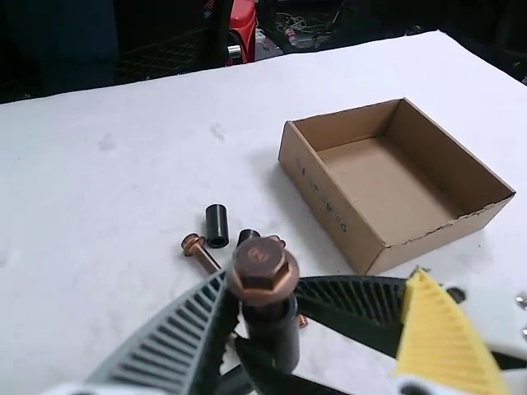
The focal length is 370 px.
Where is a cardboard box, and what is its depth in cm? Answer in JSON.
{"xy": [325, 202], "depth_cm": 36.5}
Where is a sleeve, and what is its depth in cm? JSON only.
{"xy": [278, 330], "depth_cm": 13.0}
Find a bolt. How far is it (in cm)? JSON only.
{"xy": [261, 266], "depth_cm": 12.1}
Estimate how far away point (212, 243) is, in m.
0.344
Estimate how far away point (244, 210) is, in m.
0.381
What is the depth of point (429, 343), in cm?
9.0
